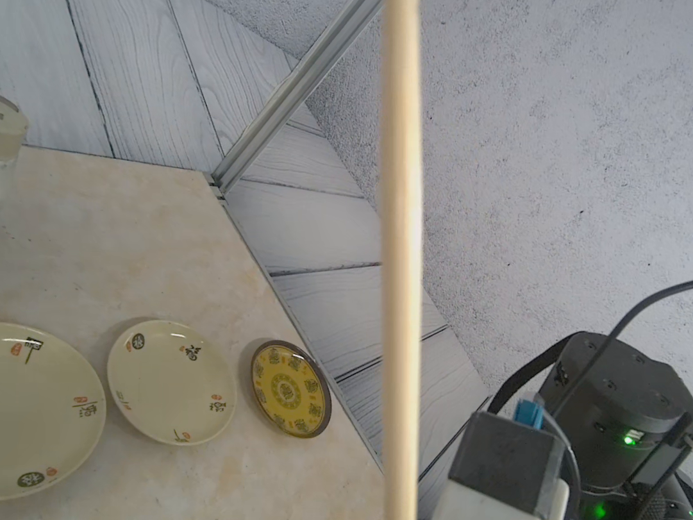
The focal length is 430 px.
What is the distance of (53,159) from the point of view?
59.1 centimetres

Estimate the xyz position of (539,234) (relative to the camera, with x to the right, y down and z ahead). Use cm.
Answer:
(28.9, -3.3, 62.2)

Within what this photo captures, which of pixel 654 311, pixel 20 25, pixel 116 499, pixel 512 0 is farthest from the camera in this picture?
pixel 512 0

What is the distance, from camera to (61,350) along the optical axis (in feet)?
1.448

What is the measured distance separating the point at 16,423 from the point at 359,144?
1.890 feet

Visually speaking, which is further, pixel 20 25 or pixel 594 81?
pixel 594 81

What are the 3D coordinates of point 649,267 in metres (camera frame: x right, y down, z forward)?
(0.415, 0.010, 0.555)

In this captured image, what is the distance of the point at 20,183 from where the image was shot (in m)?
0.532

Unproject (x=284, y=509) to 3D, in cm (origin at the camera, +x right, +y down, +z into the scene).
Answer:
(-7.6, 29.2, 52.0)

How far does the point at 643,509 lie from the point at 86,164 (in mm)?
696

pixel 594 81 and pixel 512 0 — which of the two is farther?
pixel 512 0

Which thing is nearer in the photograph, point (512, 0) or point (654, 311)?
point (654, 311)

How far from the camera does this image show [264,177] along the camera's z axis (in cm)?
81.9

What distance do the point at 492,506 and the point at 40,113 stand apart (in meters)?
0.656

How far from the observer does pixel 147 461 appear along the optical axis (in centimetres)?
44.2

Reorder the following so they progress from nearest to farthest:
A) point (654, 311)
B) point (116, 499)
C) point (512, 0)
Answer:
point (116, 499) < point (654, 311) < point (512, 0)

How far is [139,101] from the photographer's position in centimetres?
64.1

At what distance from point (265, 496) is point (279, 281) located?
0.381 metres

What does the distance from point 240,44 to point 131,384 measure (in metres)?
0.462

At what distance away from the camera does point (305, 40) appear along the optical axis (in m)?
0.730

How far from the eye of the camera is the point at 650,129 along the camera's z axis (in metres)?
0.549

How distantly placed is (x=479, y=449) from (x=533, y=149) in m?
0.579

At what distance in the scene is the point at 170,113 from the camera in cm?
68.7
